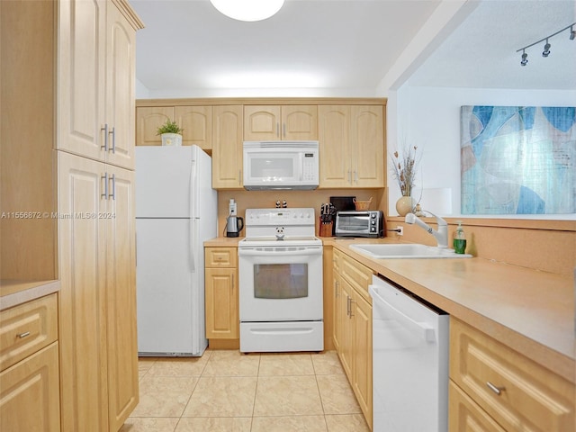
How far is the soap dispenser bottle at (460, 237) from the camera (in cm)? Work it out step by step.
Edges: (460, 221), (458, 253)
Physical span ≈ 17.6 cm
Span in the image = sqrt((460 - 458)^2 + (253 - 221)^2) = 32 px
Focal length ≈ 290 px
Distance from the camera = focal length * physical span / span in the image = 290 * 17.6 / 32 = 159.5 cm
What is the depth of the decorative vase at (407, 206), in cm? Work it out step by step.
Edges: (395, 206), (415, 206)
Physical span ≈ 15.4 cm
Span in the image = 415 - 395 = 20 px
Distance from the camera = focal length * physical span / span in the image = 290 * 15.4 / 20 = 223.3 cm
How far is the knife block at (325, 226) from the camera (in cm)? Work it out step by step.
Edges: (320, 218), (320, 237)
Physical span ≈ 19.3 cm
Span in the image = 237 - 218 = 19 px
Distance from the camera = focal length * physical span / span in the image = 290 * 19.3 / 19 = 294.6 cm
